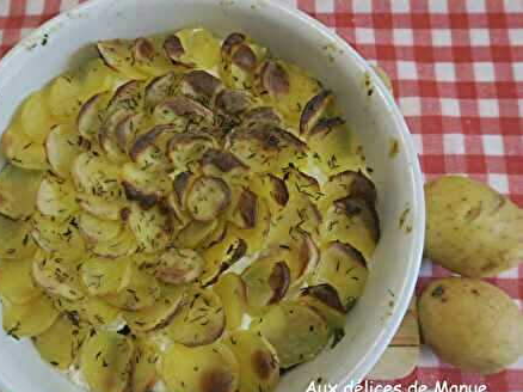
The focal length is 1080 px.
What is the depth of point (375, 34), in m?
0.825
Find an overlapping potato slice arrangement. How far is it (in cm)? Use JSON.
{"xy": [180, 219], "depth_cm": 61.0}
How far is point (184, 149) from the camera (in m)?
0.618
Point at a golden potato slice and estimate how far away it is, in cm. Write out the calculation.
Pixel: (201, 374)
Edges: (161, 366), (238, 384)
Apparent span = sqrt((238 - 161)**2 + (384 - 366)**2) = 79 px
Actual span ~ 4.5 cm
Distance = focal length * actual span / apparent span = 1080 * 4.5 / 79 = 61.5 cm
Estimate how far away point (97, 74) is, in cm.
66.9
